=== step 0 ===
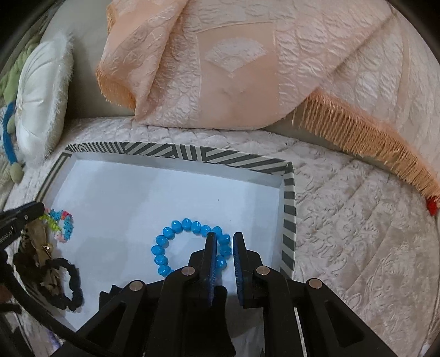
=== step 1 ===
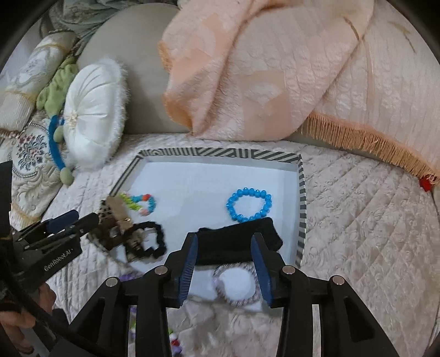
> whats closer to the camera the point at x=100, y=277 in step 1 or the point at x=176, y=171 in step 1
The point at x=100, y=277 in step 1.
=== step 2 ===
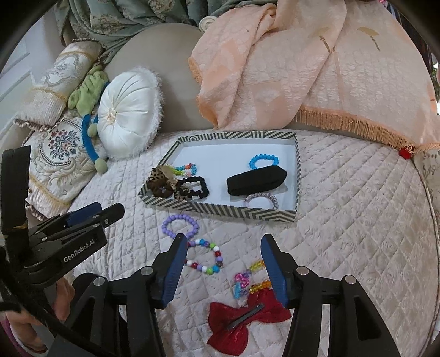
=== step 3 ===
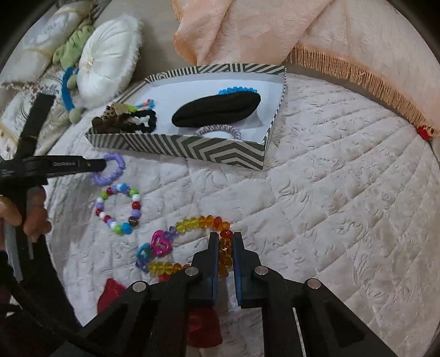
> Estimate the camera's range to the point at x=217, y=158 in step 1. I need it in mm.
302 millimeters.
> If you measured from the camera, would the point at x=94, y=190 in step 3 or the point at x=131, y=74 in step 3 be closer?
The point at x=94, y=190 in step 3.
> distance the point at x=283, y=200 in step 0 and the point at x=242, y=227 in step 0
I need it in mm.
43 millimeters.
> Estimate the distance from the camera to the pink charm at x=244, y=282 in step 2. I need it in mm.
210 millimeters.
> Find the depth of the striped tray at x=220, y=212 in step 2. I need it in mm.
291 millimeters.
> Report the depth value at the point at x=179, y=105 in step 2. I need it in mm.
570 millimeters.
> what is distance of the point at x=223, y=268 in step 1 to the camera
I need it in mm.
193 millimeters.
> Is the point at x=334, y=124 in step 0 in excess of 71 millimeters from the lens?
Yes.
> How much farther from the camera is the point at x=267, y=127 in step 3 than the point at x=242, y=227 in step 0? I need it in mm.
43 millimeters.
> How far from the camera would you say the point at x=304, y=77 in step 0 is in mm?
117 millimeters.
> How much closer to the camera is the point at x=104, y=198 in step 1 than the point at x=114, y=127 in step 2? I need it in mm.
190 millimeters.
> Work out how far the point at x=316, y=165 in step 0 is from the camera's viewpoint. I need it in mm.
180 millimeters.
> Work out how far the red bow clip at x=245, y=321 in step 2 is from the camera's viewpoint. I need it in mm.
160 millimeters.
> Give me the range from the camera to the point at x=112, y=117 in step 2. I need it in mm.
520 millimeters.
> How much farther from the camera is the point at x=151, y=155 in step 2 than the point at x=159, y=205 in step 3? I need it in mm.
387 millimeters.
